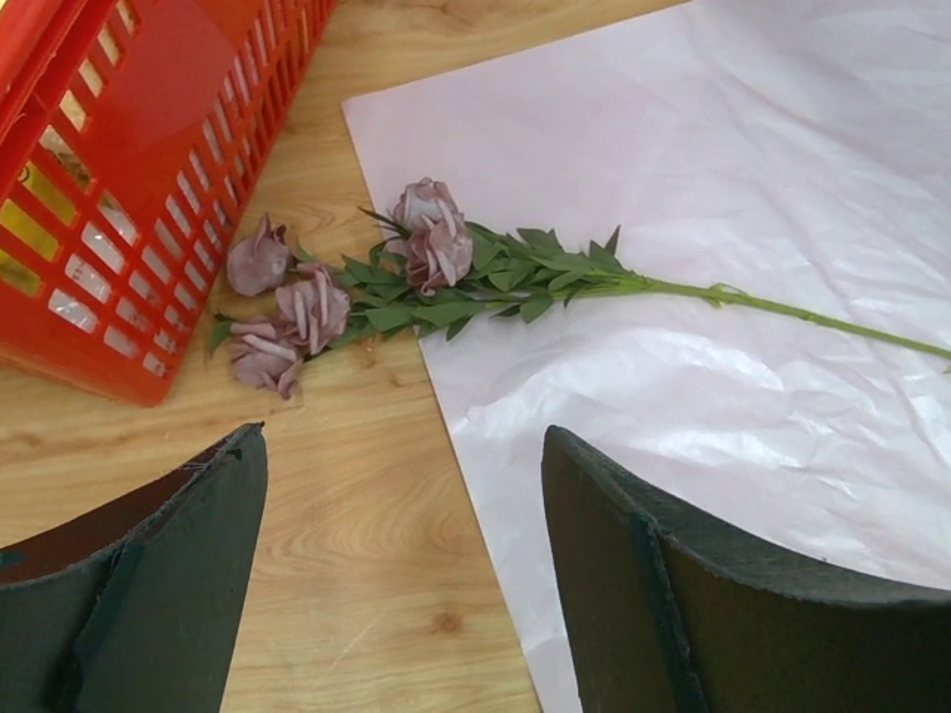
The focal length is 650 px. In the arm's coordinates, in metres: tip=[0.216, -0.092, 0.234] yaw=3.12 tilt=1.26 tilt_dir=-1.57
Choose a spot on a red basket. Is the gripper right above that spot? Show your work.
Red basket: pixel (36, 256)
Going straight down, the gripper lands at: (425, 537)
Error right in the picture ~ -0.133 m
Error up in the picture ~ 0.076 m
Picture right, in the arm's axes = (cos(yaw), sin(yaw)) = (cos(3.12), sin(3.12)) = (-1.000, 0.022)
Picture up, in the arm's axes = (-sin(yaw), cos(yaw)) = (-0.022, -1.000)
Move = error right * picture right + error up * picture up = -0.133 * (-1.000, 0.022) + 0.076 * (-0.022, -1.000) = (0.131, -0.079) m
New position = tip + move = (0.216, -0.092) + (0.131, -0.079) = (0.347, -0.171) m
Distance to move = sqrt(0.131**2 + (-0.079)**2) = 0.153 m
Lined up (within 0.02 m)? 0.153 >= 0.02, so no
